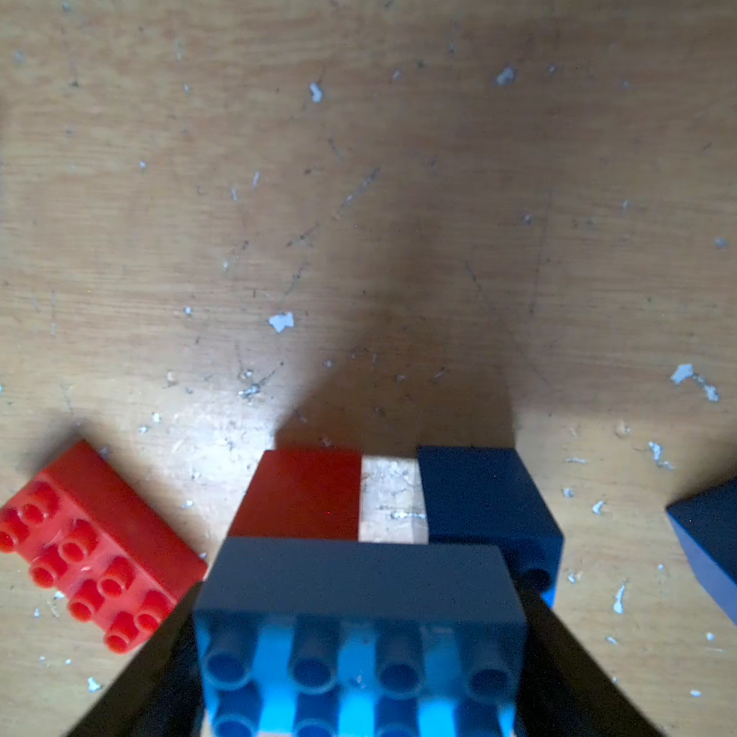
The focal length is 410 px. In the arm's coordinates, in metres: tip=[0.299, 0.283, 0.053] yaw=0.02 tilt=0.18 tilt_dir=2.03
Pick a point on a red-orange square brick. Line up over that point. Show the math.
Red-orange square brick: pixel (299, 495)
Where the gripper would land: (344, 601)
Error right in the picture ≈ -0.014 m
Error up in the picture ≈ 0.011 m
Picture right, in the arm's axes = (cos(yaw), sin(yaw)) = (cos(0.02), sin(0.02)) = (1.000, 0.020)
Picture up, in the arm's axes = (-sin(yaw), cos(yaw)) = (-0.020, 1.000)
Move = error right × picture right + error up × picture up = -0.014 × (1.000, 0.020) + 0.011 × (-0.020, 1.000) = (-0.014, 0.011) m
New position = tip + move = (0.299, 0.283) + (-0.014, 0.011) = (0.285, 0.294) m
Length of the move = √((-0.014)² + 0.011²) = 0.018 m
Lined up already (within 0.02 m)? 0.018 < 0.02, so yes
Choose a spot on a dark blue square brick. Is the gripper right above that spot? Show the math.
Dark blue square brick: pixel (479, 497)
Where the gripper would land: (344, 601)
Error right in the picture ≈ 0.033 m
Error up in the picture ≈ 0.015 m
Picture right, in the arm's axes = (cos(yaw), sin(yaw)) = (cos(0.02), sin(0.02)) = (1.000, 0.020)
Picture up, in the arm's axes = (-sin(yaw), cos(yaw)) = (-0.020, 1.000)
Move = error right × picture right + error up × picture up = 0.033 × (1.000, 0.020) + 0.015 × (-0.020, 1.000) = (0.033, 0.016) m
New position = tip + move = (0.299, 0.283) + (0.033, 0.016) = (0.332, 0.299) m
Length of the move = √(0.033² + 0.016²) = 0.037 m
Lined up (within 0.02 m)? 0.037 ≥ 0.02, so no
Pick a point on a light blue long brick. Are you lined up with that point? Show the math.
Light blue long brick: pixel (359, 575)
Where the gripper would land: (344, 601)
Error right in the picture ≈ 0.004 m
Error up in the picture ≈ 0.020 m
Picture right, in the arm's axes = (cos(yaw), sin(yaw)) = (cos(0.02), sin(0.02)) = (1.000, 0.020)
Picture up, in the arm's axes = (-sin(yaw), cos(yaw)) = (-0.020, 1.000)
Move = error right × picture right + error up × picture up = 0.004 × (1.000, 0.020) + 0.020 × (-0.020, 1.000) = (0.004, 0.020) m
New position = tip + move = (0.299, 0.283) + (0.004, 0.020) = (0.303, 0.303) m
Length of the move = √(0.004² + 0.020²) = 0.02040 m
Lined up (within 0.02 m)? 0.02040 ≥ 0.02, so no
